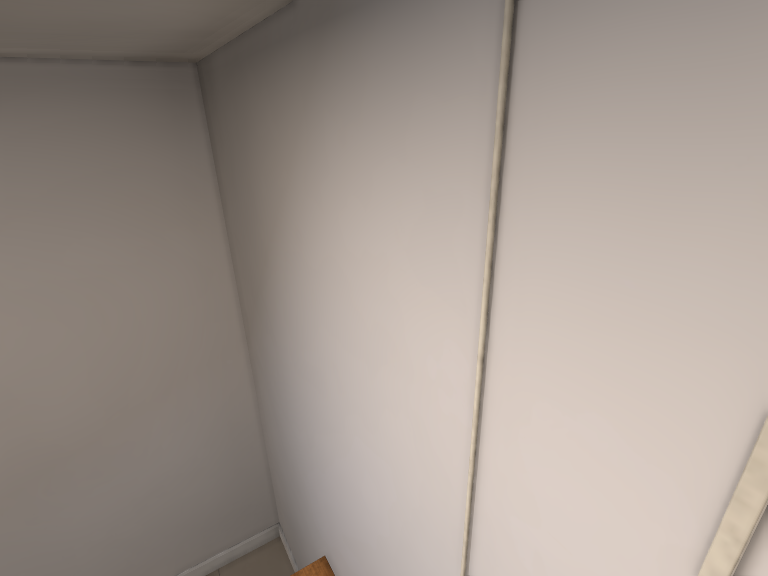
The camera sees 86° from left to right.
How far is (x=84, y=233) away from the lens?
1502 millimetres

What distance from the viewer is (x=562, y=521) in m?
0.443

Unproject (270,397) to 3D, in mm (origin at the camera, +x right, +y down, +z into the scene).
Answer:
(-493, 475, 1779)

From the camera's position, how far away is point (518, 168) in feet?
1.268

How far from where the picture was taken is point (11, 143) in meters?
1.322

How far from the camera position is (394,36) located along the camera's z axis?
1.635 feet

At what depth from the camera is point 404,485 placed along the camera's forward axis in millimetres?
778

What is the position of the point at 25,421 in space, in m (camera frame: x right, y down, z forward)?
(-1.399, 0.521, 1.599)

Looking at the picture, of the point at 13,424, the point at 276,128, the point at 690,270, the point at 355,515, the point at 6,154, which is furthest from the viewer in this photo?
the point at 13,424

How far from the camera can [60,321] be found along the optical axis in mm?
1552

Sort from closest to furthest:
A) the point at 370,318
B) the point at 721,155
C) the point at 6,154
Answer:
1. the point at 721,155
2. the point at 370,318
3. the point at 6,154

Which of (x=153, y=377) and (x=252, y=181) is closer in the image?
(x=252, y=181)

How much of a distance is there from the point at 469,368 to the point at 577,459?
0.158 m

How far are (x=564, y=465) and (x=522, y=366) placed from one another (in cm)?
10.7

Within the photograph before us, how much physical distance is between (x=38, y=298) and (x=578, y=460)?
181.8 centimetres

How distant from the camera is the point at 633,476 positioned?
35.7cm

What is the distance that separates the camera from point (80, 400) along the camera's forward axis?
1679 millimetres

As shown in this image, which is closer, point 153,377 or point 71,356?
point 71,356

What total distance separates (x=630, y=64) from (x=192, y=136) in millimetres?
1642

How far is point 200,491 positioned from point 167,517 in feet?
0.608

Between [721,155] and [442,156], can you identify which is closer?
[721,155]

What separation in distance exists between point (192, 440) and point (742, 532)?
216.6 centimetres

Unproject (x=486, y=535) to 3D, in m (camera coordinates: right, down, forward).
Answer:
(0.144, 0.348, 0.576)
